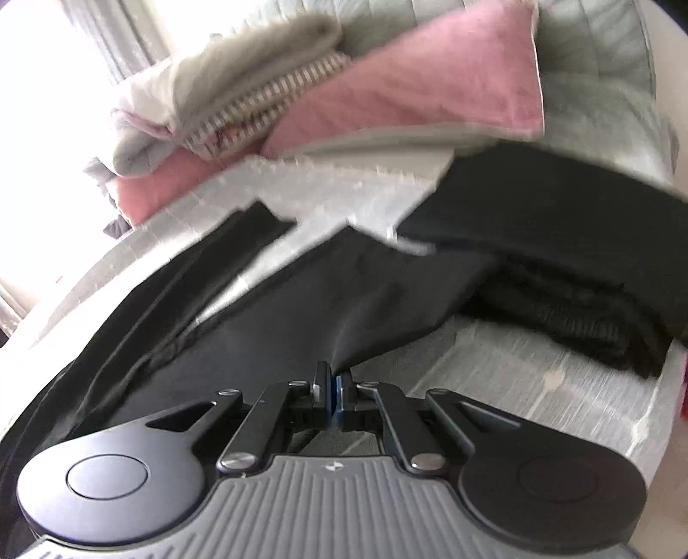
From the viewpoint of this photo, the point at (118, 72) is 1459 mm away.
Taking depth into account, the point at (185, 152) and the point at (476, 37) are 669 mm apart.
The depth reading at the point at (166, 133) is 554 mm.
